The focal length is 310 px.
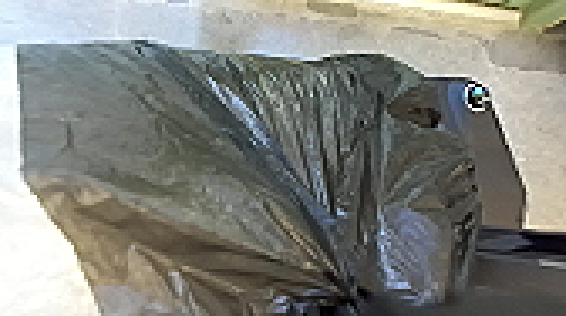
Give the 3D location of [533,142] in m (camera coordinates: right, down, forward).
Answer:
(0.862, -0.053, 1.048)

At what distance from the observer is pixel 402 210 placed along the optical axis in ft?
0.442

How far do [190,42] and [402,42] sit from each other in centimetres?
63.6

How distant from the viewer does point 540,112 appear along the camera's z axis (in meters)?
1.073

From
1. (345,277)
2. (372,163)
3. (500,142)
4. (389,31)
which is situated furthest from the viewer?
(389,31)

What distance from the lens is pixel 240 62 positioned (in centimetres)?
16.1

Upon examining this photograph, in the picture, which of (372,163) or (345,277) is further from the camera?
(372,163)

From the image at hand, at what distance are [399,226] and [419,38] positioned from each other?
101.3 cm

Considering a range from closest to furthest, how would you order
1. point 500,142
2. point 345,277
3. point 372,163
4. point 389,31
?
point 345,277 → point 372,163 → point 500,142 → point 389,31

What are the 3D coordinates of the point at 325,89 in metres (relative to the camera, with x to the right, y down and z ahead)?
(0.022, -0.036, 0.159)

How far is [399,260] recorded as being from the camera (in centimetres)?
13.0

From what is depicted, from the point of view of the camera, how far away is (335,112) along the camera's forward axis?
15.4 cm

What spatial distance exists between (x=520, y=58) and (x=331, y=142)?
129.0 centimetres

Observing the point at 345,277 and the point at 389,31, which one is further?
the point at 389,31

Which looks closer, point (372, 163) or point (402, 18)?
point (372, 163)

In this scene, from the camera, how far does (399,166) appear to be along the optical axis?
0.146 m

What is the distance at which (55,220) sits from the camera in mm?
152

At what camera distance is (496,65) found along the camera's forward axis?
1.049m

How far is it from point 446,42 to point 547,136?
497mm

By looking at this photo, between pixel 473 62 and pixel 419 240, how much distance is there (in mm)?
1121

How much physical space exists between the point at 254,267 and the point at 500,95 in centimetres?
120.6

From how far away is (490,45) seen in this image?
1058 mm

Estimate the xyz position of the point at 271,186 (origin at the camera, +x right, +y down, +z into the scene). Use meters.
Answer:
(-0.005, 0.012, 0.129)
